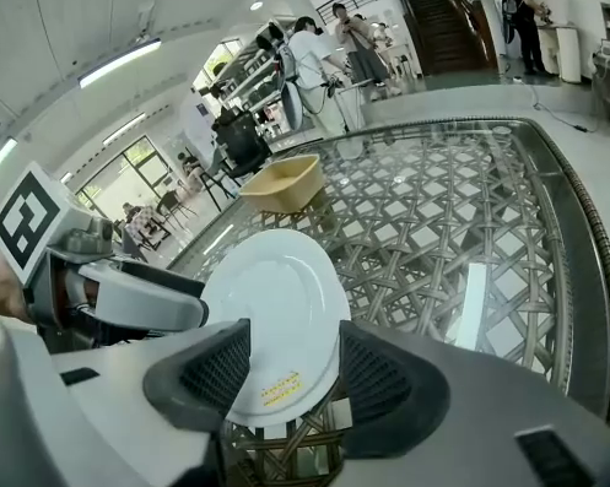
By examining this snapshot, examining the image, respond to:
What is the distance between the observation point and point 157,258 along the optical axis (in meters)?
2.65

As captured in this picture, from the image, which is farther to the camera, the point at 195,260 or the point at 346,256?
the point at 195,260

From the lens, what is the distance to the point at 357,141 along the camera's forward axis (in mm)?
396

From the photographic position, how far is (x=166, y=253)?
259.6 cm

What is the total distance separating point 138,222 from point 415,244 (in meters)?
3.94

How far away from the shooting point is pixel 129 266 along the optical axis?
0.13m

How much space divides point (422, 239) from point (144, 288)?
0.23m

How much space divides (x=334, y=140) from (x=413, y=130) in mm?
211

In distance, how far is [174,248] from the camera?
256.0cm

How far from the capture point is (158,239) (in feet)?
10.46

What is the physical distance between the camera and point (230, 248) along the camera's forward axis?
0.33m

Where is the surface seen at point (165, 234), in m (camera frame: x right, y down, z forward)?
(-2.919, -0.145, 3.263)

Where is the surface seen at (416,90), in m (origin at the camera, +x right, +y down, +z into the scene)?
(1.616, -2.107, 1.906)

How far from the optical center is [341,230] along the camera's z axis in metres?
0.23

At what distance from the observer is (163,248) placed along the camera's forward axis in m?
2.84

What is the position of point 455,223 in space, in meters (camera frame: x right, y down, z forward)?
(0.154, -0.018, 0.161)

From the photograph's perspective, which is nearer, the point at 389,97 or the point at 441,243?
the point at 441,243

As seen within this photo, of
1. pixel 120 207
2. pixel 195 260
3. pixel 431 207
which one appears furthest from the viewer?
pixel 120 207

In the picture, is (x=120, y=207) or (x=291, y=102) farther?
(x=120, y=207)

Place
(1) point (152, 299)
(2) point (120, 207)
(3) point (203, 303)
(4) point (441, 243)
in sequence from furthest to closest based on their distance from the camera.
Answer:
(2) point (120, 207), (4) point (441, 243), (3) point (203, 303), (1) point (152, 299)

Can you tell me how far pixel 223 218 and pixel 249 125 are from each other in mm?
2130

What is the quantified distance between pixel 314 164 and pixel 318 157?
0.84 inches

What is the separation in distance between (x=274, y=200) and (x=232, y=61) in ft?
11.04
